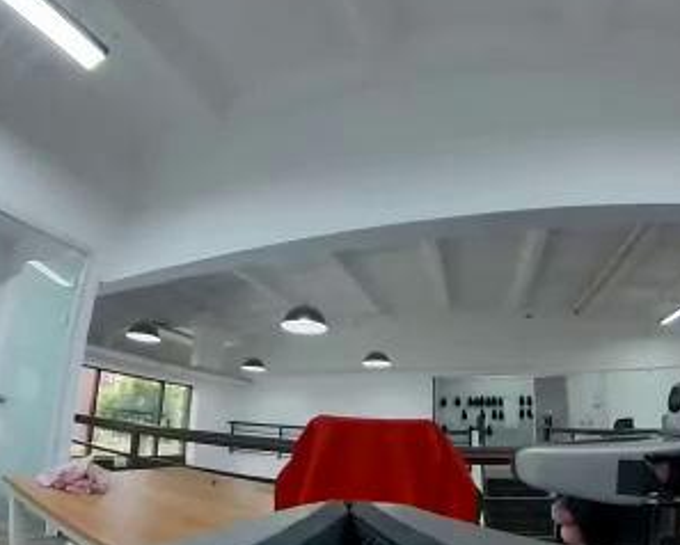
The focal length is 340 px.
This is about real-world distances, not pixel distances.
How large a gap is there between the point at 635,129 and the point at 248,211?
2.59m

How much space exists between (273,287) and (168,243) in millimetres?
3897

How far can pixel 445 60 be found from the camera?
2453mm

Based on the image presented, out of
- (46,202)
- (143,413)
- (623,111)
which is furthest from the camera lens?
(143,413)

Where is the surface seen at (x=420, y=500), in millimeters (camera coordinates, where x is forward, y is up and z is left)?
(609, -471, -170)

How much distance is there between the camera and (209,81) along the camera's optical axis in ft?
9.35

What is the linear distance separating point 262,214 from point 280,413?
6.25m

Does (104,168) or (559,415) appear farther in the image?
(559,415)

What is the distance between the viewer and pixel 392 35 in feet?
8.20

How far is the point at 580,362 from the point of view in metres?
6.07

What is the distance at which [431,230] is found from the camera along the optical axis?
1.97m

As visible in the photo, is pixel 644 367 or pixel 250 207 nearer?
pixel 250 207

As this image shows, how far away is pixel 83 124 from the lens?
2.81 meters

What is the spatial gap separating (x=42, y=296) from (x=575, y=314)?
8.53 m

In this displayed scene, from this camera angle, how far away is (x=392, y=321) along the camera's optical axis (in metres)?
7.64

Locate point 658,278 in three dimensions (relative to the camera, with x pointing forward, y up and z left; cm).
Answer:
(473.1, 12.4, -545.9)

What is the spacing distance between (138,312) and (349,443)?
6473mm

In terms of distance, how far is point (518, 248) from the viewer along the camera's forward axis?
511.0cm

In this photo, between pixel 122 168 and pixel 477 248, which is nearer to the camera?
pixel 122 168

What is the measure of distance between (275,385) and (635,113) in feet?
25.41

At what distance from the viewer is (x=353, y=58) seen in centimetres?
268.5

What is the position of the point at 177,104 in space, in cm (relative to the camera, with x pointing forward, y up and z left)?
(296.4, 159.5, 147.9)

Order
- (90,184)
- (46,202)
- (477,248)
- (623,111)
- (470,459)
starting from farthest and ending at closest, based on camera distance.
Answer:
(477,248) → (90,184) → (46,202) → (623,111) → (470,459)
